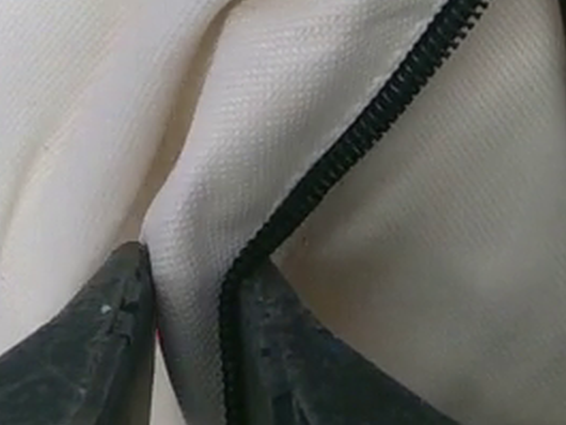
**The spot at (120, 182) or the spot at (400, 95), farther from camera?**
spot at (120, 182)

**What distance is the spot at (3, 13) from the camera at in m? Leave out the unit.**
0.180

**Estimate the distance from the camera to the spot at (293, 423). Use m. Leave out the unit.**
0.083

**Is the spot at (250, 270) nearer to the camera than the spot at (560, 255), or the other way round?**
spot at (250, 270)

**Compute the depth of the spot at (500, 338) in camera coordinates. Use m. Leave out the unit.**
0.163

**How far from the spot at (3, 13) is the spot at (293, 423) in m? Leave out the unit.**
0.127

